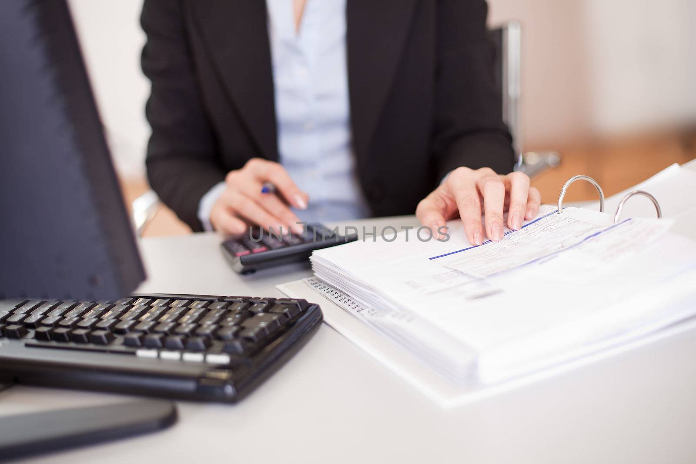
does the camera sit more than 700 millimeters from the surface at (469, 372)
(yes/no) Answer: no
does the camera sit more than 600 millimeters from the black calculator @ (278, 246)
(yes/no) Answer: yes
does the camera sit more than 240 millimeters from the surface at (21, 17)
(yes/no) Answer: yes
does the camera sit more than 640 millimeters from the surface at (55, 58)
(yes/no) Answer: no
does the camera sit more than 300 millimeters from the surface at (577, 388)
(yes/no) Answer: yes
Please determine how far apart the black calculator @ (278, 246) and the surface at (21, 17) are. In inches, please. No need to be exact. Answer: 14
